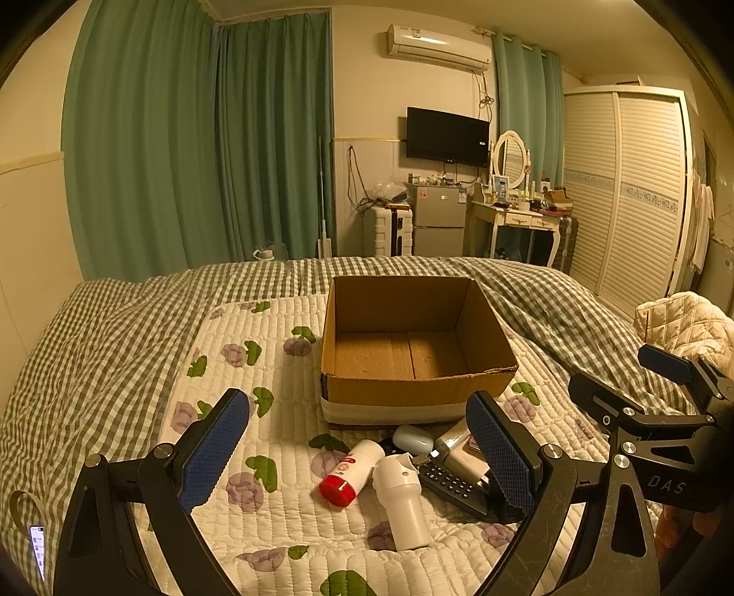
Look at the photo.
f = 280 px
Input: how far away is pixel (549, 222) from the camera in this shot
Round it. Use a full sentence.
Output: The range from the camera to pixel (549, 222) is 6 feet.
Input: Say the depth of pixel (229, 189). Round it. Use a full sentence.
Output: Pixel (229, 189) is at a depth of 6 feet.
Input: please estimate depth for pixel (292, 155)
Round it. Use a full sentence.
Output: The camera is separated from pixel (292, 155) by 7 feet.
Input: Depth reading at pixel (461, 452)? Round it. Use a full sentence.
Output: As far as I can tell, pixel (461, 452) is 1 foot from the camera.
